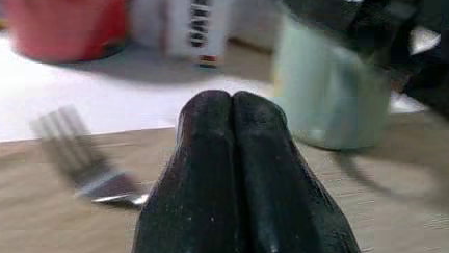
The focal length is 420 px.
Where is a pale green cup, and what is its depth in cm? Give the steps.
Position in the image: (326, 92)
Edge pixels: (274, 69), (384, 124)
Span in the image = √((384 − 274)² + (124 − 69)²) = 123 px
Physical span ≈ 7.6 cm
Distance from the camera = focal length × physical span ÷ span in the image = 420 × 7.6 ÷ 123 = 26.0 cm
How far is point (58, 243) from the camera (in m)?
0.18
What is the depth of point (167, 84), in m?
0.33
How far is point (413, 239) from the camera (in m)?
0.20
